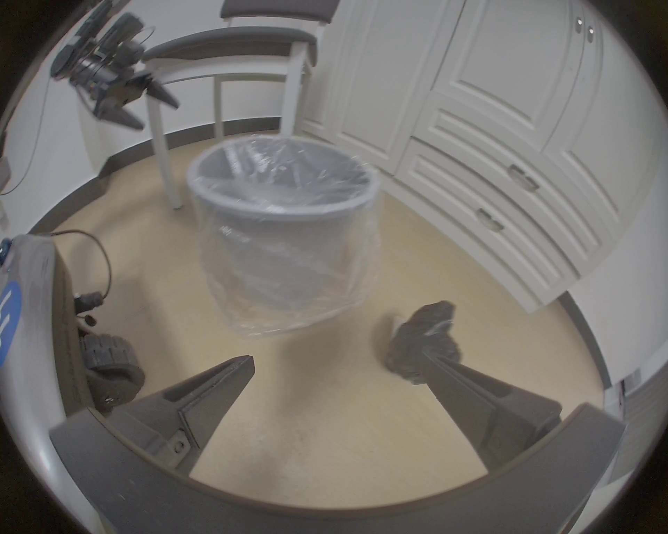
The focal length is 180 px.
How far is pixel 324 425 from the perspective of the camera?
221 millimetres

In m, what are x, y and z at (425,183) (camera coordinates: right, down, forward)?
(0.347, -0.320, 0.609)

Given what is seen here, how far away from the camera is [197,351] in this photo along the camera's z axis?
0.790 feet

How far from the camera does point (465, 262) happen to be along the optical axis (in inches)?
22.52

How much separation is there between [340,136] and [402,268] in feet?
2.33

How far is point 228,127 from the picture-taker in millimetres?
845

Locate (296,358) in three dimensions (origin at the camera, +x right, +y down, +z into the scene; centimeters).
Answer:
(-6.3, 15.2, 28.0)

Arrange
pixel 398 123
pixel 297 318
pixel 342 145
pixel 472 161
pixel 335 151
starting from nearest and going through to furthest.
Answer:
pixel 335 151 < pixel 297 318 < pixel 472 161 < pixel 398 123 < pixel 342 145

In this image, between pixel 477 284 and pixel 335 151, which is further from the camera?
pixel 477 284

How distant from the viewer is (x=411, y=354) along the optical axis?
19.6cm

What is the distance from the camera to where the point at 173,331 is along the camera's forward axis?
245 millimetres

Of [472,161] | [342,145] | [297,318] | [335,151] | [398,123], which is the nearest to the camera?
[335,151]

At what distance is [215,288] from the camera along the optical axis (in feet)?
1.04

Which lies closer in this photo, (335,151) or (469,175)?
(335,151)

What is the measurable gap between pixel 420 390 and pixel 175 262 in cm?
57.7

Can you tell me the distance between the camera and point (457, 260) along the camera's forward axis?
0.56 metres

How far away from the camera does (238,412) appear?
20.4 cm

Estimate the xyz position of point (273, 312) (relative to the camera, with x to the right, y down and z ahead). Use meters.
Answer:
(-0.112, 0.083, 0.317)

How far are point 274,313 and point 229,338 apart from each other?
91 mm

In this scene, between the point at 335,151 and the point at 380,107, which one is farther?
the point at 380,107

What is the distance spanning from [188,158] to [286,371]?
995mm

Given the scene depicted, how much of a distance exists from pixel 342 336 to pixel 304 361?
0.267 feet

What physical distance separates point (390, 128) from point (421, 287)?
610 mm
